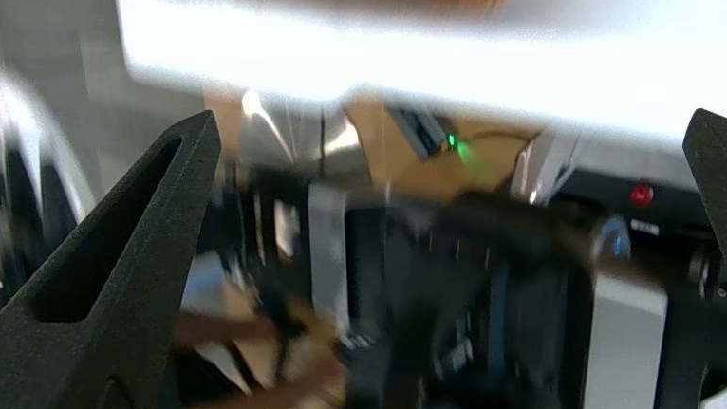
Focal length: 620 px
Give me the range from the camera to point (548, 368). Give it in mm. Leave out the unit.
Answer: 514
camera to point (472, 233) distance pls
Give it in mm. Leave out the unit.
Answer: 527
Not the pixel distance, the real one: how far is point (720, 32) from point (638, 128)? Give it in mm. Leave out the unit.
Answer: 89
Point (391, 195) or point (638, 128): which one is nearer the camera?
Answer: point (638, 128)
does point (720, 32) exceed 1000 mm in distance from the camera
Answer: No.
